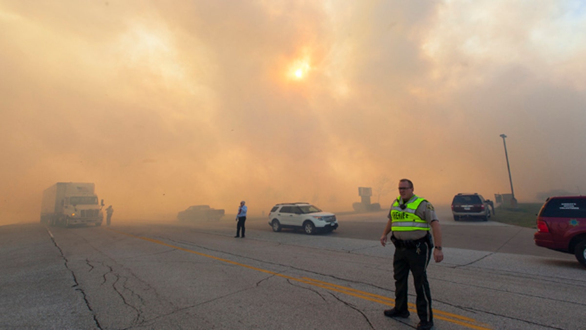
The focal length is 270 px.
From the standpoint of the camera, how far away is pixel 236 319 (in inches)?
149

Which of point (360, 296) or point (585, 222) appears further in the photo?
point (585, 222)

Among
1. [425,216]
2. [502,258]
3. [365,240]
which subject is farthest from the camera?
[365,240]

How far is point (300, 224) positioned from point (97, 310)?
36.8 ft

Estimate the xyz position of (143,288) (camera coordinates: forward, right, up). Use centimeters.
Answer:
(534, -298, -246)

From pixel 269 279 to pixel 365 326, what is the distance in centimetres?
273

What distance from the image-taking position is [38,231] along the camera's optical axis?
59.2ft

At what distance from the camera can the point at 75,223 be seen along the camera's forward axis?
21.5m

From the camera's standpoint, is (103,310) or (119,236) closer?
(103,310)

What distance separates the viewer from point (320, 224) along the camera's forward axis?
14.0 meters

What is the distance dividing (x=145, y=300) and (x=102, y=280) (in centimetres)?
210

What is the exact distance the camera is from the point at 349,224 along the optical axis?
19.8 metres

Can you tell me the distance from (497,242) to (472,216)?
415 inches

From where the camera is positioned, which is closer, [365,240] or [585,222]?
[585,222]

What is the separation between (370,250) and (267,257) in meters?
3.73

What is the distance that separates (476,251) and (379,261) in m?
3.95

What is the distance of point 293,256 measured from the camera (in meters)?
8.34

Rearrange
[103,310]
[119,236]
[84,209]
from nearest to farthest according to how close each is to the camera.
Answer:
[103,310], [119,236], [84,209]

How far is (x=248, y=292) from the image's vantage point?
494cm

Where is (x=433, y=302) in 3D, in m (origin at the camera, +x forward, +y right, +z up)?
(4.41, 2.32, -2.28)

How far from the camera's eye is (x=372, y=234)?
1359 centimetres

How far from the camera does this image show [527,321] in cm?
362

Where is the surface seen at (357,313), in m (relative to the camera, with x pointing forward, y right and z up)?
(3.92, 0.94, -2.18)
